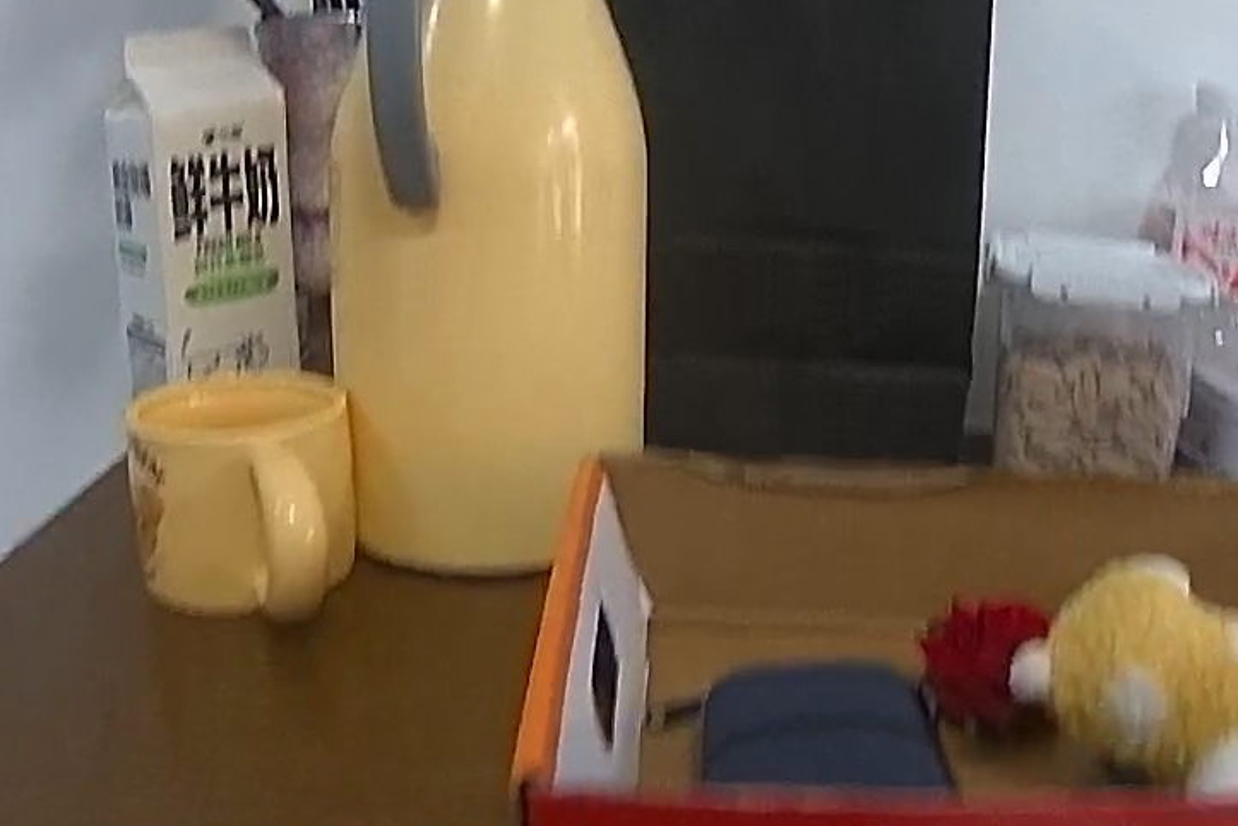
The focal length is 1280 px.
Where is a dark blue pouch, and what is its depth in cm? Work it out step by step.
Pixel: (815, 729)
Edges: (699, 727), (937, 727)
Span in pixels = 937 - 699 = 238 px
Actual span: about 7.0 cm
Distance = focal length * actual span / span in pixels = 1280 * 7.0 / 238 = 37.6 cm
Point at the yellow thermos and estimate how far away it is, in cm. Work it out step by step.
Pixel: (482, 249)
Edges: (329, 202), (648, 202)
Span in pixels = 648 - 329 = 319 px
Actual span: about 13.4 cm
Distance = focal length * actual span / span in pixels = 1280 * 13.4 / 319 = 53.8 cm
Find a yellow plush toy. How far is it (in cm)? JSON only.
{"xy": [1204, 682], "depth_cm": 33.8}
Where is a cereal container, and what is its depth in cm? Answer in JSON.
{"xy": [1086, 357], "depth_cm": 62.4}
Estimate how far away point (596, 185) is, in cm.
50.8
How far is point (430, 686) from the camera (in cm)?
45.0
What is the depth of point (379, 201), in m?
0.489
